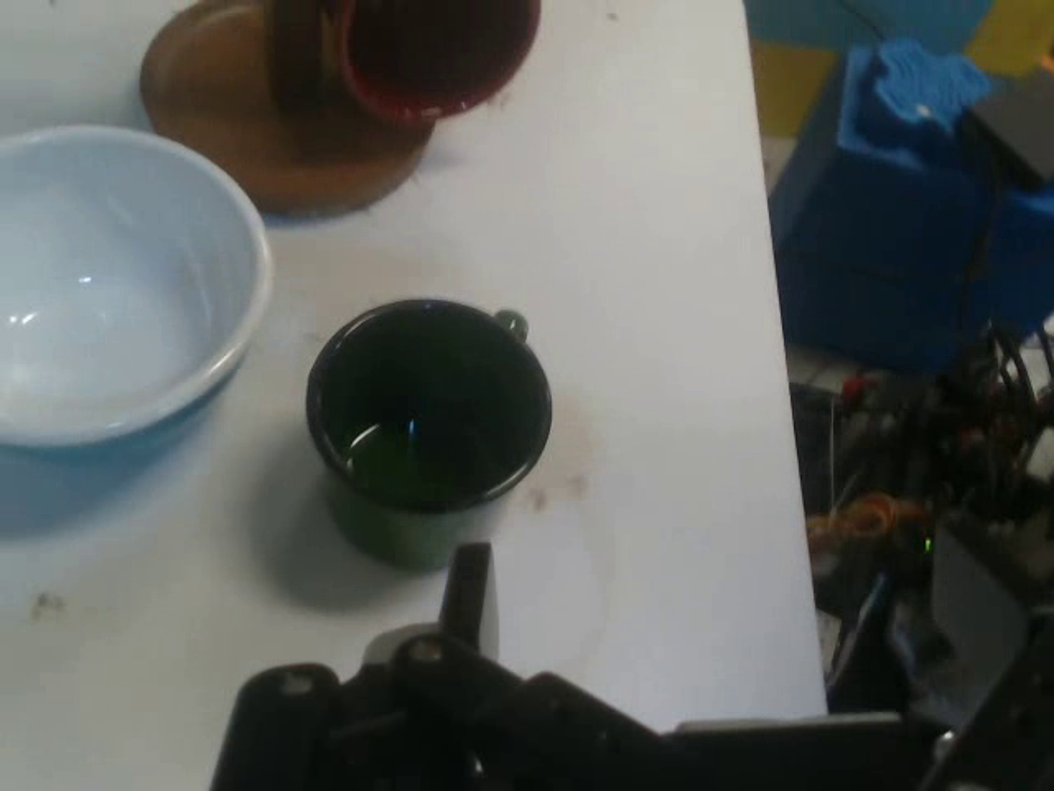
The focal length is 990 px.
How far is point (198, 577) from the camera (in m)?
0.395
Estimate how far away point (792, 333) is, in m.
1.171
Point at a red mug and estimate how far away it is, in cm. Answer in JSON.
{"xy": [419, 61], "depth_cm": 52.0}
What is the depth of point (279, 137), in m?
0.506
